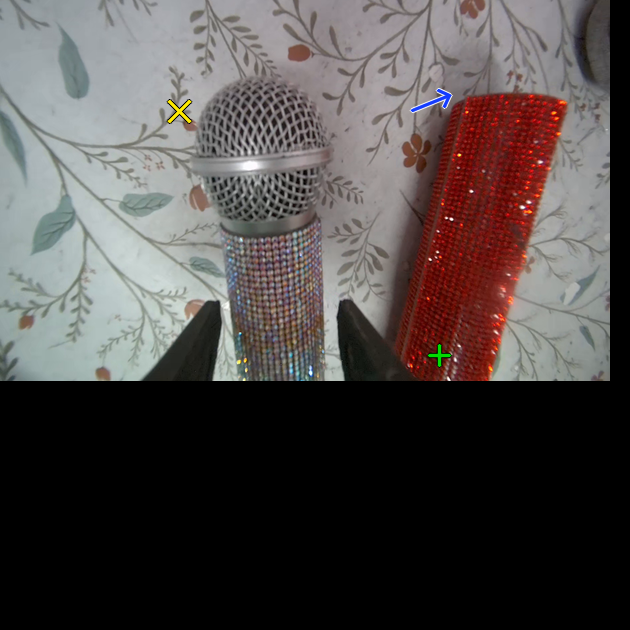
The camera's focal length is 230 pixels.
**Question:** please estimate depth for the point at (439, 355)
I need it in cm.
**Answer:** 11.6 centimetres

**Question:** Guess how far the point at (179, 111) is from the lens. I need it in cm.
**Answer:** 9.7 centimetres

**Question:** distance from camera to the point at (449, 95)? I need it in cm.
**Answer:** 12.8 centimetres

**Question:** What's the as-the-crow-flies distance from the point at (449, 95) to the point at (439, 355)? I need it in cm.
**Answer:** 12.3 centimetres

